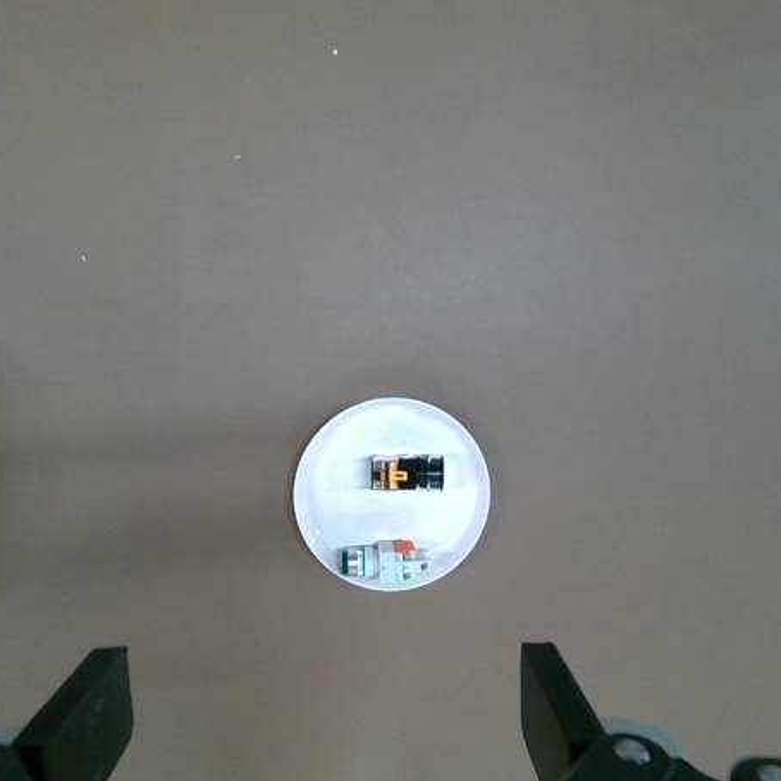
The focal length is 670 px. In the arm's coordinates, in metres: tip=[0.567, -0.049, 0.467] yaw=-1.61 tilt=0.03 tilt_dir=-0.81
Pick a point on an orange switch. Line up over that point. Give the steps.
Orange switch: at (403, 473)
Going straight down, the gripper lands at: (340, 434)
Gap right in the picture ≈ 0.056 m
Gap up in the picture ≈ -0.034 m
Picture right, in the arm's axes = (cos(yaw), sin(yaw)) = (cos(-1.61), sin(-1.61)) = (-0.039, -0.999)
Picture up, in the arm's axes = (-sin(yaw), cos(yaw)) = (0.999, -0.039)
Move = gap right * picture right + gap up * picture up = 0.056 * (-0.039, -0.999) + (-0.034) * (0.999, -0.039) = (-0.036, -0.055) m
New position = tip + move = (0.567, -0.049) + (-0.036, -0.055) = (0.531, -0.104) m
Distance to move = sqrt((-0.036)^2 + (-0.055)^2) = 0.066 m
Lined up already (within 0.02 m)? 0.066 >= 0.02, so no
